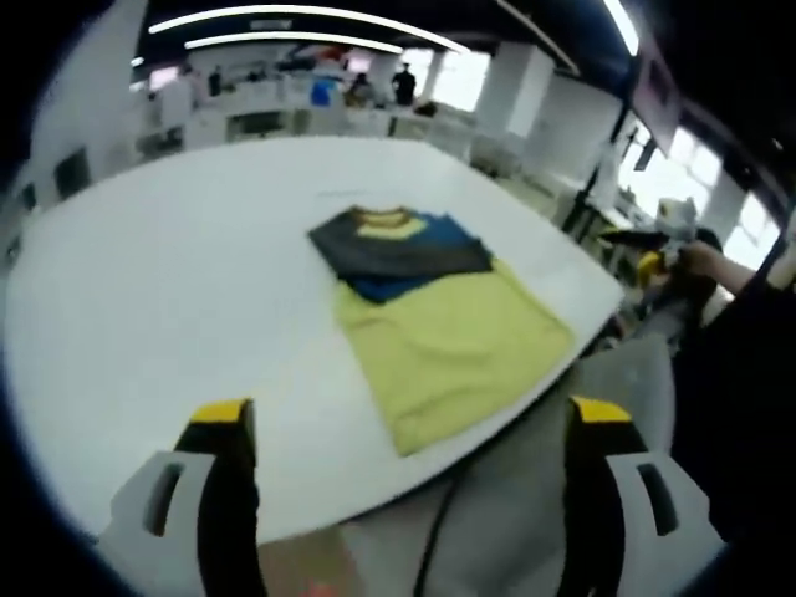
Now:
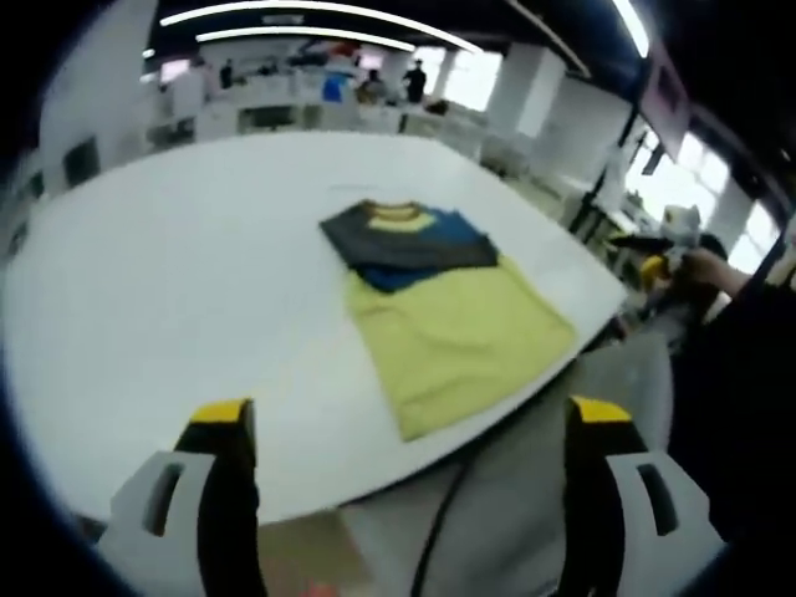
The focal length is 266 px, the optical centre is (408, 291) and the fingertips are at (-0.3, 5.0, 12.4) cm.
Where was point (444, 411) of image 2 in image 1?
[440, 424]
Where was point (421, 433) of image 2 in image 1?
[416, 448]
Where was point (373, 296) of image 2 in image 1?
[364, 307]
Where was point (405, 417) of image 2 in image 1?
[401, 432]
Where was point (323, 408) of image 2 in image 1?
[316, 423]
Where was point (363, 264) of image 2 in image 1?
[353, 274]
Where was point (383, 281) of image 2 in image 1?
[374, 292]
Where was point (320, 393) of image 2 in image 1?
[312, 408]
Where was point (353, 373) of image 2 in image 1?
[345, 387]
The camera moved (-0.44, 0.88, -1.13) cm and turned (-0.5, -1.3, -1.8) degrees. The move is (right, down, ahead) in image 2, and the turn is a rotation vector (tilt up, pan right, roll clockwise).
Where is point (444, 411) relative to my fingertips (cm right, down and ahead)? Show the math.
Same point in image 1: (440, 424)
Lens distortion: too large to triangulate
Depth by eye ≈ 26.9 cm
Right of the camera ≈ 4.0 cm
Down from the camera ≈ 13.2 cm
Offset = (right, down, depth) − fingertips = (4.0, 13.2, 26.9) − (-0.3, 5.0, 12.4) = (4.3, 8.2, 14.5) cm
Is that point where the fingertips would close? no
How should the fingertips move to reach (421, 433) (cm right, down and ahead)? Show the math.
Same point in image 1: (416, 448)
Lens distortion: too large to triangulate
Depth by eye ≈ 24.6 cm
Right of the camera ≈ 1.3 cm
Down from the camera ≈ 14.7 cm
Offset = (right, down, depth) − fingertips = (1.3, 14.7, 24.6) − (-0.3, 5.0, 12.4) = (1.6, 9.7, 12.2) cm
Is that point where the fingertips would close? no
